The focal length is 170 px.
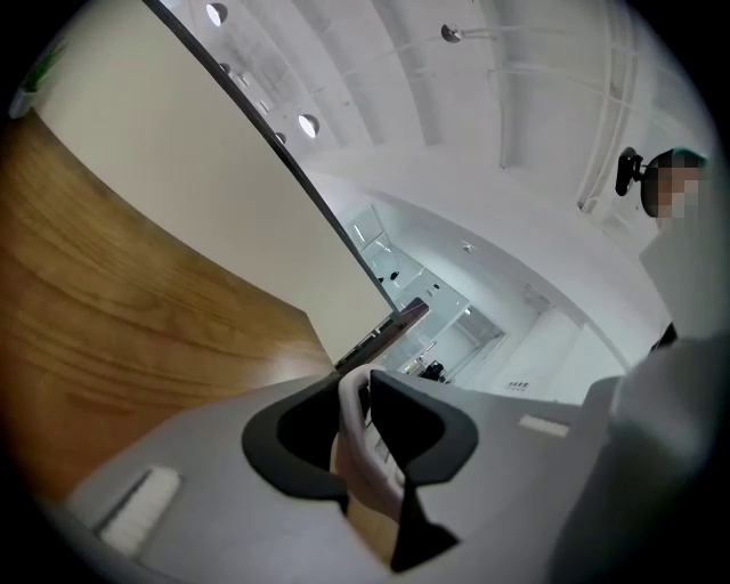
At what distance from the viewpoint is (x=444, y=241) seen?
3318 mm

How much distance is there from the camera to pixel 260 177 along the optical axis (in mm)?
265

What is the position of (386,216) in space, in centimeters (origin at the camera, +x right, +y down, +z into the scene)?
(50.4, -165.4, 365.1)

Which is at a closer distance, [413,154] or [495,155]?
[495,155]

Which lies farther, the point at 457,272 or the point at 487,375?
the point at 457,272

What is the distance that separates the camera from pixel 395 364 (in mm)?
3086

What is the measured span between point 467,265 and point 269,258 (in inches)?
137.91

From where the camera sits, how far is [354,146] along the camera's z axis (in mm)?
3685

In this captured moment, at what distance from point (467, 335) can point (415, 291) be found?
4.787 feet

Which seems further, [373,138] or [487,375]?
[373,138]

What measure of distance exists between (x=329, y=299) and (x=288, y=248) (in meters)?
0.249

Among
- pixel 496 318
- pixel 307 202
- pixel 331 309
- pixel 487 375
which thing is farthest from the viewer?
pixel 496 318

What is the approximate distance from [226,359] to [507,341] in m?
3.562

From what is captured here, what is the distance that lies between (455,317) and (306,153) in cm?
551.8

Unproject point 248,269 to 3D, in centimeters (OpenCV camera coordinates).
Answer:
(-26.9, -4.8, 35.8)

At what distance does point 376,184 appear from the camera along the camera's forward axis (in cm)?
271.0

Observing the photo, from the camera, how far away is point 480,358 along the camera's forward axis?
267.2 cm

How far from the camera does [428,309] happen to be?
4.946 ft

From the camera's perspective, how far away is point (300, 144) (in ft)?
12.004

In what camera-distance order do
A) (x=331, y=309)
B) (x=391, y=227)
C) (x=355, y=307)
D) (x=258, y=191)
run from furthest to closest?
(x=391, y=227), (x=355, y=307), (x=331, y=309), (x=258, y=191)

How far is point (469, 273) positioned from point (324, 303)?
10.712 ft

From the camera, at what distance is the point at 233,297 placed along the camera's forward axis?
291 millimetres

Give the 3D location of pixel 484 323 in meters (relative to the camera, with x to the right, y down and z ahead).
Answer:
(2.309, 0.638, 2.878)
